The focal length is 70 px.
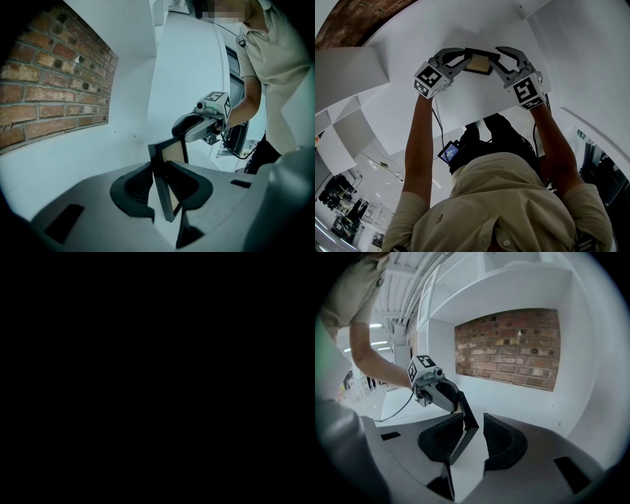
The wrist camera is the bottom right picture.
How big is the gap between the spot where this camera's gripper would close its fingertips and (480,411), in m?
0.233

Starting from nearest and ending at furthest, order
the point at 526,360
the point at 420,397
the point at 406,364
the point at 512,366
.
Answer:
the point at 420,397, the point at 526,360, the point at 512,366, the point at 406,364

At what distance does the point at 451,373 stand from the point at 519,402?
1.751ft

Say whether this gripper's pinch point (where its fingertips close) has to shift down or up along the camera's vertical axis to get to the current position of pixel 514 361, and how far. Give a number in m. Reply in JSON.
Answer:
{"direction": "up", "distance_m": 0.157}

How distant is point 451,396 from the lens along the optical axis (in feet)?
0.785

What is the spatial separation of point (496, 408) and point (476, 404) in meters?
0.103

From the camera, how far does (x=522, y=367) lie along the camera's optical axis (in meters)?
0.411

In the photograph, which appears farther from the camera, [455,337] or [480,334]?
[455,337]

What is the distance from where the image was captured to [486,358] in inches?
21.73

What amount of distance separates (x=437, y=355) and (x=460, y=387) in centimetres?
29.4

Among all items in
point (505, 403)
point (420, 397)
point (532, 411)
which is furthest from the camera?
point (505, 403)

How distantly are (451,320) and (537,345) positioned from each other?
59.7cm

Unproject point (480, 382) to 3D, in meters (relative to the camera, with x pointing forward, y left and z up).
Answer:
(0.521, -0.057, -0.038)

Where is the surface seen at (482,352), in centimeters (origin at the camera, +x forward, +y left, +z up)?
(55.7, -8.5, 19.5)

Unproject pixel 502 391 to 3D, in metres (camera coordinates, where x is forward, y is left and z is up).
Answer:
(0.421, -0.179, -0.085)

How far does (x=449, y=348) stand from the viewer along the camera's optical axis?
0.566 metres

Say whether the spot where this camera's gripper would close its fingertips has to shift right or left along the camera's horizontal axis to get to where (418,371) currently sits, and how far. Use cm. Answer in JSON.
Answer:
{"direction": "left", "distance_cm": 13.0}

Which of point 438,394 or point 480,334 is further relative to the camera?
point 480,334

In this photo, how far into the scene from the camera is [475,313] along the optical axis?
0.380 m

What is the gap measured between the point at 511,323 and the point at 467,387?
54.4cm

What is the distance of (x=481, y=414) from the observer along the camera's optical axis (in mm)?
291

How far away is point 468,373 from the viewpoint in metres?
0.699

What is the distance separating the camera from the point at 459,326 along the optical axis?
2.120 feet

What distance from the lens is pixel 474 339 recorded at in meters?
0.577

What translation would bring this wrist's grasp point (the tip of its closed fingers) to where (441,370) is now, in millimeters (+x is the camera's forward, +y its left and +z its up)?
(123, 91, 74)

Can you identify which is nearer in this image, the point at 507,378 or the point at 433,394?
the point at 433,394

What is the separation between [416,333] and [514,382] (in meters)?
2.331
